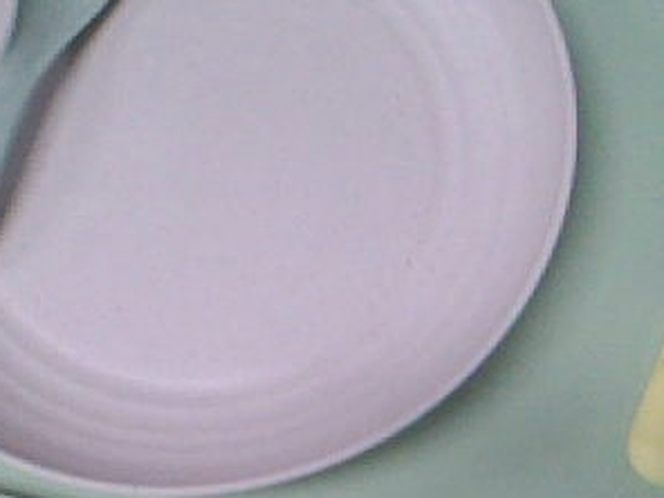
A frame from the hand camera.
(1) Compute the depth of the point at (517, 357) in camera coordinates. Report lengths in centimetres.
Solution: 32.8 centimetres
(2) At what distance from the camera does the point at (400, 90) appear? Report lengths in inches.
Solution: 14.1 inches
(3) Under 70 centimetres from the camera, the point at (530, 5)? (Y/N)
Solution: Y
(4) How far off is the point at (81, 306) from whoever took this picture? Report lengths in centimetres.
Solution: 33.6 centimetres
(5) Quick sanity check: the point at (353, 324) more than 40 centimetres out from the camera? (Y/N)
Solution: N
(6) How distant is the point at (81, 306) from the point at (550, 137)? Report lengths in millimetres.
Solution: 149 millimetres
